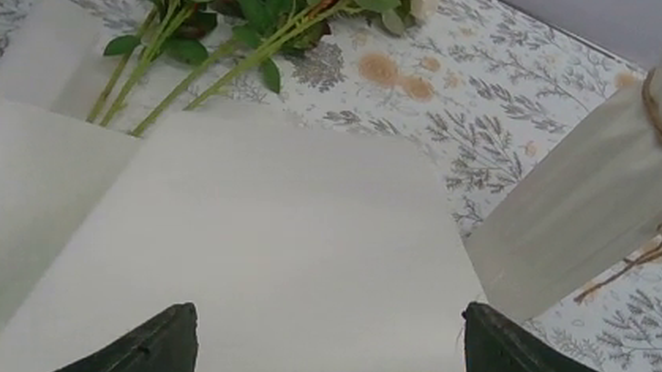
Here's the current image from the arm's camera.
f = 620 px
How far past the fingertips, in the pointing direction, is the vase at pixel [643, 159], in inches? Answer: 6
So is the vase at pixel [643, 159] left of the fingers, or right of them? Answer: right
